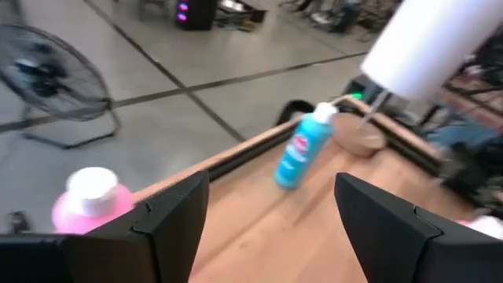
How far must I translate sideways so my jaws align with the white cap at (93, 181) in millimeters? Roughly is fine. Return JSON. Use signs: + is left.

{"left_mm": 118}

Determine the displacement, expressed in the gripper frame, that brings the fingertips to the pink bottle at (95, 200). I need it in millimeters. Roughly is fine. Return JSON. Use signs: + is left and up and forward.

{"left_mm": 114, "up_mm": -37, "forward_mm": 46}

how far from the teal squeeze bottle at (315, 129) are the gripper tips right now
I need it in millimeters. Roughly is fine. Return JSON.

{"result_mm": 285}

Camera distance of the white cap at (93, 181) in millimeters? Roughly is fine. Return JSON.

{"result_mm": 170}

